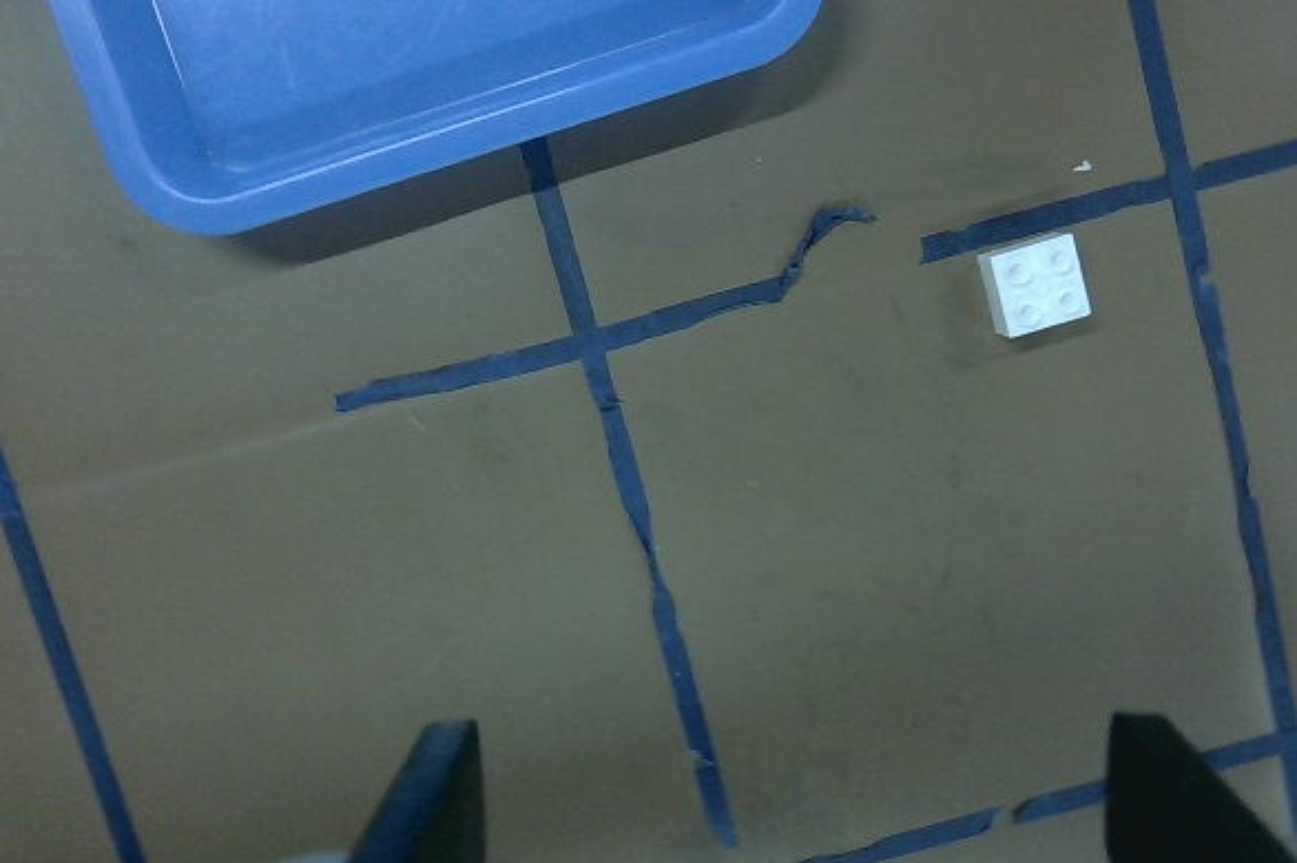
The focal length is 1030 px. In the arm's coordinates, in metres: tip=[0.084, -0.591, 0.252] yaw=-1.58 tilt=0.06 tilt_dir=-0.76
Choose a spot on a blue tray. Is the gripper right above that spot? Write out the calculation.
Blue tray: pixel (313, 23)
Going straight down, the gripper lands at: (720, 473)
Error right in the picture ≈ -0.150 m
Error up in the picture ≈ 0.177 m
Picture right, in the arm's axes = (cos(yaw), sin(yaw)) = (cos(-1.58), sin(-1.58)) = (-0.009, -1.000)
Picture up, in the arm's axes = (-sin(yaw), cos(yaw)) = (1.000, -0.009)
Move = error right · picture right + error up · picture up = -0.150 · (-0.009, -1.000) + 0.177 · (1.000, -0.009) = (0.178, 0.148) m
Target = tip + move = (0.084, -0.591) + (0.178, 0.148) = (0.262, -0.443) m
Length of the move = √(0.178² + 0.148²) = 0.231 m
Lined up (within 0.02 m)? 0.231 ≥ 0.02, so no
